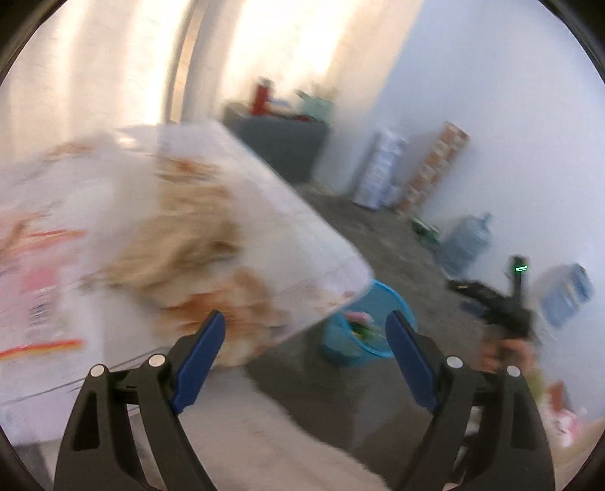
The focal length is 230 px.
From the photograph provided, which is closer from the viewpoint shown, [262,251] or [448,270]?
[262,251]

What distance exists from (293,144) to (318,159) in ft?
0.755

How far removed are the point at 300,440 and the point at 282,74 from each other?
1476 mm

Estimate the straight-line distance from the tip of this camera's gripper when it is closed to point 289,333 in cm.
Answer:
6.6

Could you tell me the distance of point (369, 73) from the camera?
98.9cm

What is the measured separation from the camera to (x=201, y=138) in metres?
0.402

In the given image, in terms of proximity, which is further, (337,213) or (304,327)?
(337,213)

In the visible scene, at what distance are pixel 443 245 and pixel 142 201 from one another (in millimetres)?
1575

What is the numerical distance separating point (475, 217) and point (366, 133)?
2.956 feet

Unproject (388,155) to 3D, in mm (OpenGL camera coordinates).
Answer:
(513, 599, -1253)

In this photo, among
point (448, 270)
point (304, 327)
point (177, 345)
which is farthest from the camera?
point (448, 270)

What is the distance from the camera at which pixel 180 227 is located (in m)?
0.208

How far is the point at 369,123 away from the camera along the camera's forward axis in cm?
113.9

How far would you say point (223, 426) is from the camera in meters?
0.121

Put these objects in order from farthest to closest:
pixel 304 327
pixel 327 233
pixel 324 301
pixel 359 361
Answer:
pixel 359 361 → pixel 327 233 → pixel 324 301 → pixel 304 327

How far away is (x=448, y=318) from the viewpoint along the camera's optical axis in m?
0.948

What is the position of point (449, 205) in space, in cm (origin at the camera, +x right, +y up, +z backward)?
(102.2, 34.7, -137.3)

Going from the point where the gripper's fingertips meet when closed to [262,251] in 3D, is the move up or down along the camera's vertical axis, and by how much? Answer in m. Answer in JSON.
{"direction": "up", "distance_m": 0.038}

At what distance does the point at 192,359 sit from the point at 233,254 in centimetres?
16.3

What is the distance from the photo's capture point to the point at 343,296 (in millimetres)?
235

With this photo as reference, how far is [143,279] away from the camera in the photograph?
17.2 centimetres

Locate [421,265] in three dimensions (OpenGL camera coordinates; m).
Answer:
(0.671, -0.062, -1.199)

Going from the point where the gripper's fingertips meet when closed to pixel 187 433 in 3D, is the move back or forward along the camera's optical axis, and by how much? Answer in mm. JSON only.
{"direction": "back", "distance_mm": 23}

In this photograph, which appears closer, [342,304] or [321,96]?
[342,304]

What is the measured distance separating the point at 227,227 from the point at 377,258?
3.187ft

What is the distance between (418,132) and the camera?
1339mm

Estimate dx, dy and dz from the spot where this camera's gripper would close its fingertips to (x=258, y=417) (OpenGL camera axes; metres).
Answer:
(-0.032, -0.083, -0.006)
